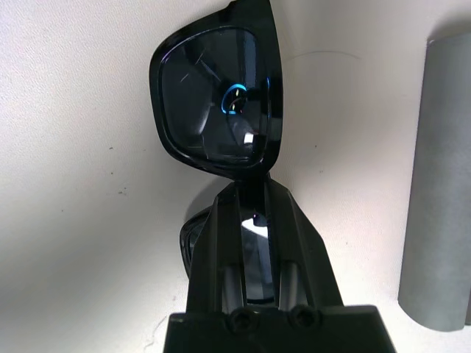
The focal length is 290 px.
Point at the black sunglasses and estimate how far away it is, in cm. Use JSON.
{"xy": [213, 111], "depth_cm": 12.2}
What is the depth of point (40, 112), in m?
0.132
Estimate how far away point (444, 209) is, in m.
0.160
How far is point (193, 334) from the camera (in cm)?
6.1
